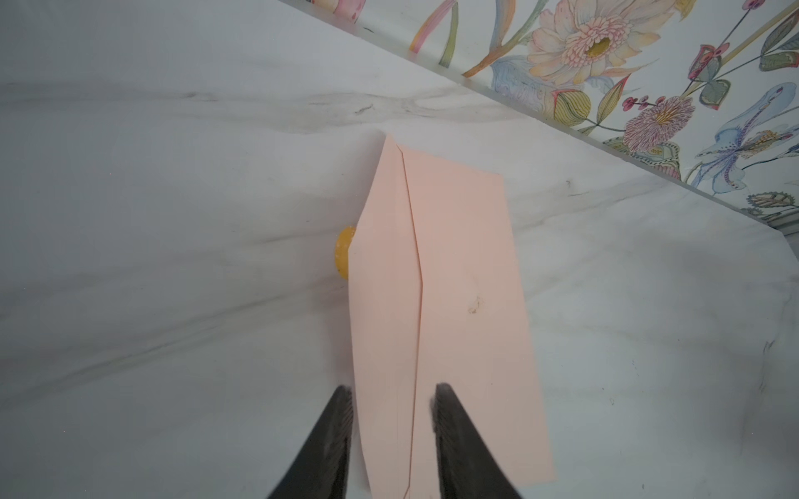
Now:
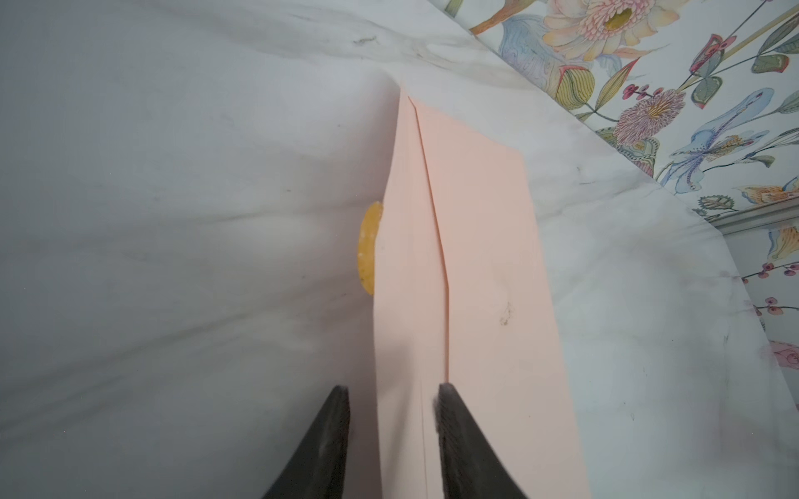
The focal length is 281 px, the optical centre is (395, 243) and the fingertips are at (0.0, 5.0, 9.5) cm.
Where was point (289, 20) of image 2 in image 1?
[308, 107]
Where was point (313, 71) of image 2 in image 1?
[322, 139]
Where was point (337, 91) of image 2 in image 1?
[340, 150]
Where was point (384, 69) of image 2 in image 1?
[378, 127]
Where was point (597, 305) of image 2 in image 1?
[583, 303]
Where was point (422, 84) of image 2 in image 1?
[411, 133]
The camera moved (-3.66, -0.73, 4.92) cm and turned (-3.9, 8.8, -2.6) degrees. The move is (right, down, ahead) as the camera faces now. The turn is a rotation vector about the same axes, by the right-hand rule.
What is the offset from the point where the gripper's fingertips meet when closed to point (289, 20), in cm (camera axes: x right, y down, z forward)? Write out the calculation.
Same point in image 1: (308, 107)
Lens distortion: small
Without the rotation = (308, 107) rotated by (3.9, -8.8, 2.6) degrees = (261, 68)
Disparity in y = 68 - 20 = 48 px
Pixels from centre = 68 - 243 = -175 px
Depth = (focal length * move down - pixels from centre * move ahead) / disparity = (281 * (-0.73) - (-175) * 4.92) / 48 = (-205.13 - (-861)) / 48 = 655.87 / 48 = 13.7 cm
Right of the camera ~ -5.2 cm
Down from the camera ~ -10.2 cm
From the fingertips = (right, down, depth) - fingertips = (-5.2, -10.2, 13.7) - (0.0, 5.0, 9.5) = (-5.2, -15.2, 4.2) cm
Would the fingertips close on that exact spot? no
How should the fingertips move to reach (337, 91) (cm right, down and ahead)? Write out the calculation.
Same point in image 1: (340, 150)
Lens distortion: small
Without the rotation = (340, 150) rotated by (3.9, -8.8, 2.6) degrees = (296, 120)
Disparity in x = 296 - 337 = -41 px
Pixels from centre = 296 - 395 = -99 px
Depth = (focal length * move right - pixels from centre * move ahead) / disparity = (281 * (-3.66) - (-99) * 4.92) / (-41) = (-1028.46 - (-487.08)) / (-41) = -541.38 / (-41) = 13.2 cm
Right of the camera ~ -2.8 cm
Down from the camera ~ -6.7 cm
From the fingertips = (right, down, depth) - fingertips = (-2.8, -6.7, 13.2) - (0.0, 5.0, 9.5) = (-2.8, -11.7, 3.7) cm
Would the fingertips close on that exact spot? no
